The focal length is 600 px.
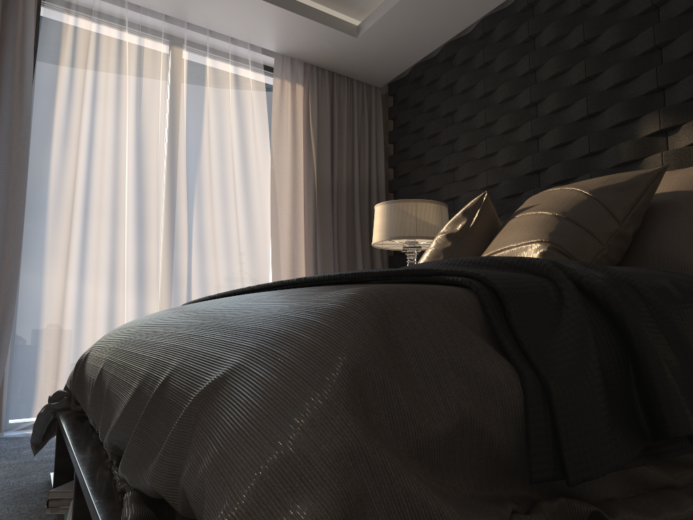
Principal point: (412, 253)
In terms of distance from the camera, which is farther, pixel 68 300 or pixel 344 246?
pixel 344 246

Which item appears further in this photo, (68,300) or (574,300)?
(68,300)

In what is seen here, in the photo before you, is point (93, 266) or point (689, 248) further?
point (93, 266)

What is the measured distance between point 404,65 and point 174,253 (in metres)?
2.16

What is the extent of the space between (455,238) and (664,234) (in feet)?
2.27

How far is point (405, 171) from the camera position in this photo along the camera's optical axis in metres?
4.49

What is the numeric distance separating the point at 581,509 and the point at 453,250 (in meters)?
1.47

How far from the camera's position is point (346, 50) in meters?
4.24

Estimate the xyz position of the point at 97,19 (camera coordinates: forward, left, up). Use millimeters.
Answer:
(3531, 1862, 1392)

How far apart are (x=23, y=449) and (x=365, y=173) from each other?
2863 millimetres

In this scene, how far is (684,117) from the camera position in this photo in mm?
2585

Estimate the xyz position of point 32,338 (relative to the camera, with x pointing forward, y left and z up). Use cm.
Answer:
(312, 199, -44)

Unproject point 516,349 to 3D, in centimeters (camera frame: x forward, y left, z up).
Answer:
(68, -12, -11)

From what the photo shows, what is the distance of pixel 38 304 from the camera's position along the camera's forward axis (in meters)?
3.15

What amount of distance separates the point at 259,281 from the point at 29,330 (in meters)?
1.35

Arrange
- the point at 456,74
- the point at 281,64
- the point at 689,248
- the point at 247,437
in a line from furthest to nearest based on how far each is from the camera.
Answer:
the point at 281,64, the point at 456,74, the point at 689,248, the point at 247,437

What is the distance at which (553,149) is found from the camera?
128 inches

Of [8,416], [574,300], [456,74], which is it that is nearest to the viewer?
[574,300]

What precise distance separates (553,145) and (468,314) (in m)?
2.69

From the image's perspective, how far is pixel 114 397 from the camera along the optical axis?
1.11 meters

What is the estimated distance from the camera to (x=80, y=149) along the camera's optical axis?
3406 mm

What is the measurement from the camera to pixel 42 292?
3.16 metres

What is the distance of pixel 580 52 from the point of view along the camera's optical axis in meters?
3.13
